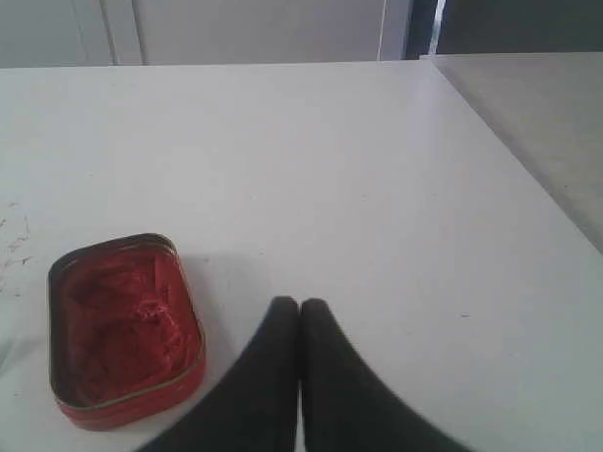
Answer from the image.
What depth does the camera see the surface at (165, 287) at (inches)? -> 12.8 inches.
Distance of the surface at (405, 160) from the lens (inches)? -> 18.6 inches.
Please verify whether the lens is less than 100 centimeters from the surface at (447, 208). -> Yes.
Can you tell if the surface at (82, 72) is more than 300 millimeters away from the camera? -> Yes.
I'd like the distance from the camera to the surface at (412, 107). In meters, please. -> 0.564 meters.
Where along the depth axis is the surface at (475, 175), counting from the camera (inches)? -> 17.9 inches.
